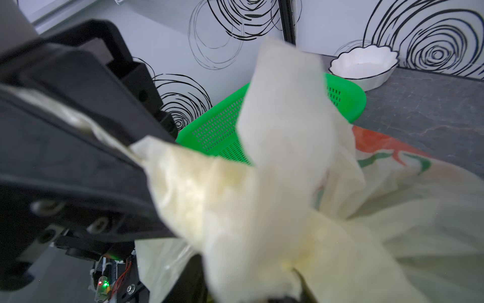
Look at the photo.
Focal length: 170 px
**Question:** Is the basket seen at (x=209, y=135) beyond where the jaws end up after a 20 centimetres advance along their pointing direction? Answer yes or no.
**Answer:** yes

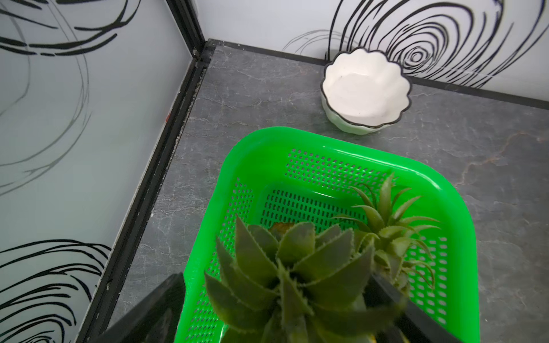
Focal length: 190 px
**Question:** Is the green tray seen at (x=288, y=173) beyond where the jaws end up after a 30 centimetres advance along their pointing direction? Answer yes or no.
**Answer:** no

